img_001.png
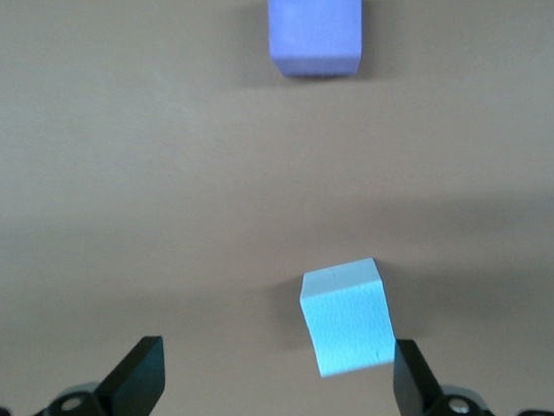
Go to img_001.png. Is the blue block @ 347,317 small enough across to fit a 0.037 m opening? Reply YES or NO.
NO
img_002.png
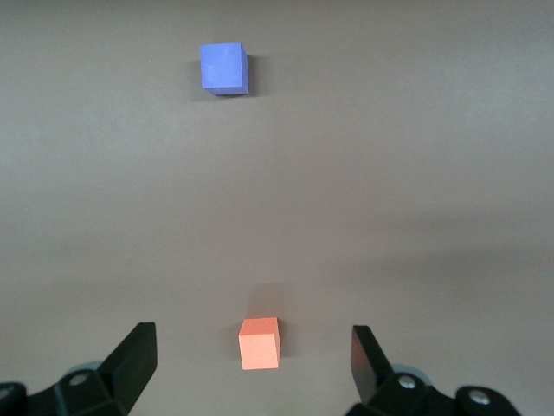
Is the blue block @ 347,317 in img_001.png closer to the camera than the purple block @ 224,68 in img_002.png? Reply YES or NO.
YES
